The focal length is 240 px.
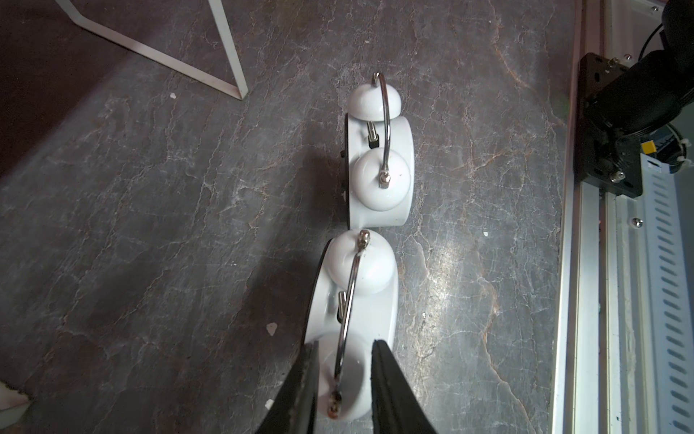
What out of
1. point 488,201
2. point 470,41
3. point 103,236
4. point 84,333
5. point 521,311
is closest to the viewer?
point 84,333

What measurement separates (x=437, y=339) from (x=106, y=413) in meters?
0.248

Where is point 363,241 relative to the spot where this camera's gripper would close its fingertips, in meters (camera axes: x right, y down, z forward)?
(0.009, -0.038, 0.026)

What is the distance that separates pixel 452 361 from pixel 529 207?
0.173 metres

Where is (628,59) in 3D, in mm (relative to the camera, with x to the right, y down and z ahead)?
(409, -210, 350)

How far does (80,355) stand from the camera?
17.6 cm

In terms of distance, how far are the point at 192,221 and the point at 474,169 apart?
0.288 metres

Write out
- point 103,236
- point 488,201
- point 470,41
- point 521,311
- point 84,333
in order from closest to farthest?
point 84,333 < point 103,236 < point 521,311 < point 488,201 < point 470,41

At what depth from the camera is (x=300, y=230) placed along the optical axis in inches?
8.83

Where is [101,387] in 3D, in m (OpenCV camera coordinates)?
(-0.172, 0.114, 0.172)

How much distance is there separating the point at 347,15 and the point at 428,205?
26.5 centimetres

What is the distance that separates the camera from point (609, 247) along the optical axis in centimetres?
25.5

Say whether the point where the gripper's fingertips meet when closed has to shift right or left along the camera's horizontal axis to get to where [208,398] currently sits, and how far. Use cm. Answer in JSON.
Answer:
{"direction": "left", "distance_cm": 9.9}

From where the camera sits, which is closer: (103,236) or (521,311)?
(103,236)

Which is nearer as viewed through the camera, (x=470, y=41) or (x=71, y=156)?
(x=71, y=156)

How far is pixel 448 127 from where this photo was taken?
0.927 feet

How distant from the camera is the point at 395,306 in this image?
0.418ft

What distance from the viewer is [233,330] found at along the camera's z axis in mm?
193

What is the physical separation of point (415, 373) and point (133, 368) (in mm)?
213

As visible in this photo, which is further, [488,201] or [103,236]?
[488,201]

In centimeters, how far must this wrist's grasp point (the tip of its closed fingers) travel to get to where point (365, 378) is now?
2.1

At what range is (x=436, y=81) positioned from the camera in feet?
0.998

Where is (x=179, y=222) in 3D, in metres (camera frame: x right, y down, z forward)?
(-0.145, 0.006, 0.214)

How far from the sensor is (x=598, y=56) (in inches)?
13.36

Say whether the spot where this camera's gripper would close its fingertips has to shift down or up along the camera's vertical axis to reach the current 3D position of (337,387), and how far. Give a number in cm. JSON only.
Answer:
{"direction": "down", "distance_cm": 1.7}

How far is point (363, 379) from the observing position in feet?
0.346

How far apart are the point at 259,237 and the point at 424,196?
0.166m
